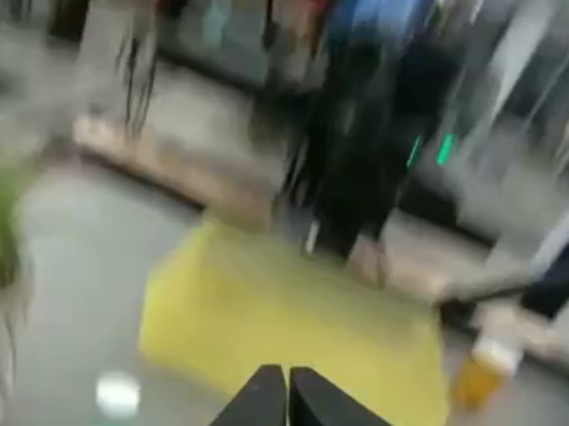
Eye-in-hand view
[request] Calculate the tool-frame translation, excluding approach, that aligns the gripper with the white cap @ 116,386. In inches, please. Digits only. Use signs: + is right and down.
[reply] [-3.3, 4.2]
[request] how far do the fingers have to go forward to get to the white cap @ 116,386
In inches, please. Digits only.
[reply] 7.5
